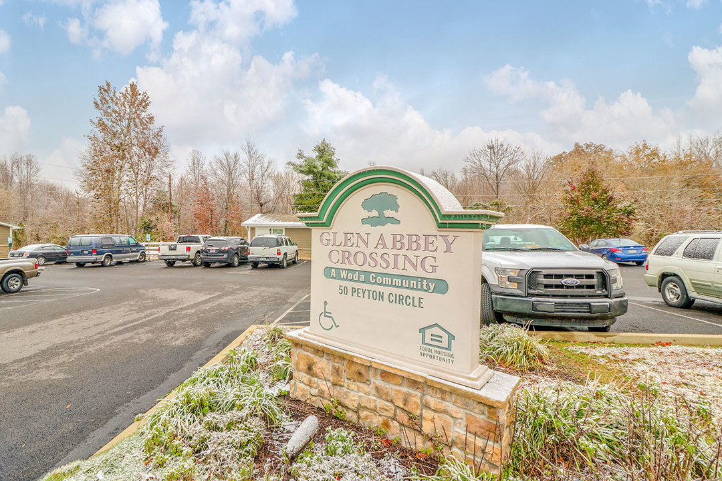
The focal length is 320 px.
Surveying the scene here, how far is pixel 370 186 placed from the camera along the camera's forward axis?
2.71 meters

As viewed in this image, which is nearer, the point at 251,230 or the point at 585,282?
the point at 585,282

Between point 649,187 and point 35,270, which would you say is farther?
point 649,187

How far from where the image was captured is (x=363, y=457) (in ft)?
7.55

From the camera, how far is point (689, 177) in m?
23.2

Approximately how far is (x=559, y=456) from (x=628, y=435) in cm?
49

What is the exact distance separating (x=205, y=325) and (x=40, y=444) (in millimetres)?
3640

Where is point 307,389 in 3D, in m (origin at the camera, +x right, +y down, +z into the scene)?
(-0.51, 1.40, 3.00)

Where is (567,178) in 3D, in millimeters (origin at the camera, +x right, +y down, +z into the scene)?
(16817, -5080, 25969)

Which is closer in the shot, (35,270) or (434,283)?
(434,283)

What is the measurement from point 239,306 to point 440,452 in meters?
6.76

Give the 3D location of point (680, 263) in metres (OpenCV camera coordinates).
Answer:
(6.86, 0.49, 6.86)

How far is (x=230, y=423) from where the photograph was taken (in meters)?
2.62

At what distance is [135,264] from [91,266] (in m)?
2.02

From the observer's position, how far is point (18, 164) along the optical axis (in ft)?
118

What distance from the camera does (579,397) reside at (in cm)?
264

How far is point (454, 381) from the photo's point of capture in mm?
2215

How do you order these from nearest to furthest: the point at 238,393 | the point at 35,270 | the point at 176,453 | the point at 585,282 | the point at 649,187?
the point at 176,453
the point at 238,393
the point at 585,282
the point at 35,270
the point at 649,187

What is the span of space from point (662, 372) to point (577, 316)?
0.99 m

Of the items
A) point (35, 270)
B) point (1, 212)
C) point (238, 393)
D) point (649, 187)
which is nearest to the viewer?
point (238, 393)

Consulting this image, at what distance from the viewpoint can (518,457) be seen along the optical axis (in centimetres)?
220

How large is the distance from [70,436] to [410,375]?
315 cm

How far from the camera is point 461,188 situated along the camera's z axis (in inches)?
1346
